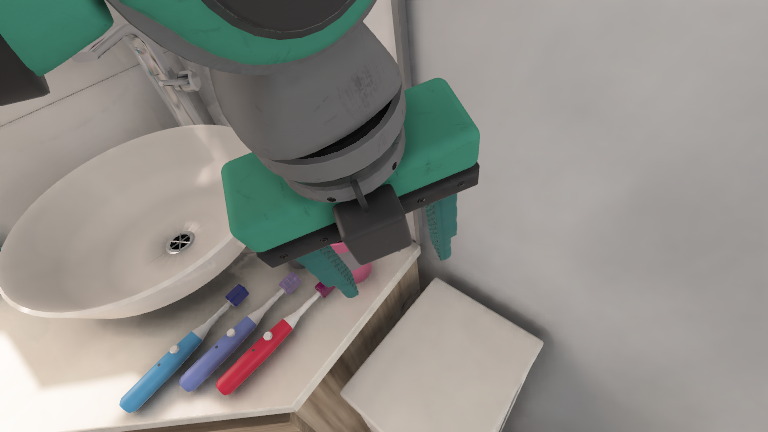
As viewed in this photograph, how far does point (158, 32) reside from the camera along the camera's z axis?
7.7cm

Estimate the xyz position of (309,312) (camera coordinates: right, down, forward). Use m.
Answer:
(-0.112, 0.146, 0.548)

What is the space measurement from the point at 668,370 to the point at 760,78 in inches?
13.88

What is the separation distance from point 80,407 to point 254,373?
24.2 centimetres

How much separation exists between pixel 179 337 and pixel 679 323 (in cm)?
64.1

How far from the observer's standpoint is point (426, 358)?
1.740ft

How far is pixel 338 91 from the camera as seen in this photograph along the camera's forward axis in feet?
0.37

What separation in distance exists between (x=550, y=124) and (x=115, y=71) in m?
0.81

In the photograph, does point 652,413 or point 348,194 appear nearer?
point 348,194

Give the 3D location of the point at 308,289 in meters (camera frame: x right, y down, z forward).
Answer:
(-0.120, 0.117, 0.575)

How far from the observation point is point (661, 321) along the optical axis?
386mm

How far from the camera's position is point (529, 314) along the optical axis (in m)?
0.54

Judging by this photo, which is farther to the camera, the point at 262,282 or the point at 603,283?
the point at 262,282

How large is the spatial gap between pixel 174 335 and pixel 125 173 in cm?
35.6

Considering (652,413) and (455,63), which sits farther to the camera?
(652,413)

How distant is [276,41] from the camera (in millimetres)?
85

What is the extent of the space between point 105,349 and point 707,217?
0.76 m

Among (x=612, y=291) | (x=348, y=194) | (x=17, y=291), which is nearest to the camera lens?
(x=348, y=194)

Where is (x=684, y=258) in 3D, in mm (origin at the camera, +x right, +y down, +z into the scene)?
(268, 38, 324)

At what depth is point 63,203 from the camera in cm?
63.5

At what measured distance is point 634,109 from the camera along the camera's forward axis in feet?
0.90

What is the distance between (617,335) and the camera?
17.54 inches

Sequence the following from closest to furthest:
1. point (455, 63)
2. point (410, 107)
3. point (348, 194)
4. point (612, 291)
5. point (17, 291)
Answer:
point (348, 194) < point (410, 107) < point (455, 63) < point (612, 291) < point (17, 291)
